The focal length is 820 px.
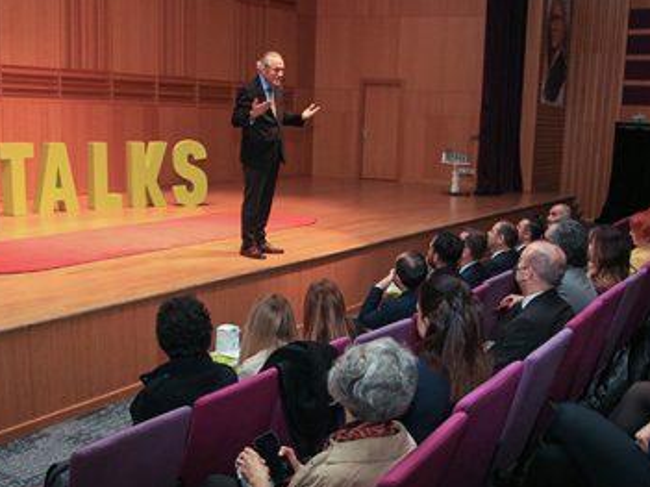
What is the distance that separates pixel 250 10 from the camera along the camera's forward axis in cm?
1167

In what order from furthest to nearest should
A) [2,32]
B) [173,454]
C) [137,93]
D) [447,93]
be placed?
[447,93]
[137,93]
[2,32]
[173,454]

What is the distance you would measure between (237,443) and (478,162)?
9.21 m

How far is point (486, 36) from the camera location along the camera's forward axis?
36.7ft

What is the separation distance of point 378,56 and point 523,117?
2.55m

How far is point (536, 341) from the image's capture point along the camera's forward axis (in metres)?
3.13

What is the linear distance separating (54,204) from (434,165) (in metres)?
6.12

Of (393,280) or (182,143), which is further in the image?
(182,143)

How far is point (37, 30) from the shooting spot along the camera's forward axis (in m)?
8.94

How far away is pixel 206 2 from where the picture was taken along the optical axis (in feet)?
35.9

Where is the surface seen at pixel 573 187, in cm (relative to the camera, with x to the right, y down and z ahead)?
(369, -82, 1217)

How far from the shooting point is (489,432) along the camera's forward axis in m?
2.32

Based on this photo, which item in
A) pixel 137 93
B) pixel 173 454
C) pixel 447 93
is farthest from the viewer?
pixel 447 93

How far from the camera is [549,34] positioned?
11197 mm

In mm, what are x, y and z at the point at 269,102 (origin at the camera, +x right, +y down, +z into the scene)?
(-392, -994, 5867)

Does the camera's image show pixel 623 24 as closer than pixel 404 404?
No

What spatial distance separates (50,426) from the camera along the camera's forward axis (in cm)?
397

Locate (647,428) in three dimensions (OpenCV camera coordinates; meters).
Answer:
(1.04, 0.60, 2.59)

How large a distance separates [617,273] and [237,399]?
2.55m

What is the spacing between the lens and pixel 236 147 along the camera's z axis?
11629 millimetres

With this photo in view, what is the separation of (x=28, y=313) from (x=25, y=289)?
649mm

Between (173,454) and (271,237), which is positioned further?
(271,237)

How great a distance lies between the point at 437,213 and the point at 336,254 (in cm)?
298
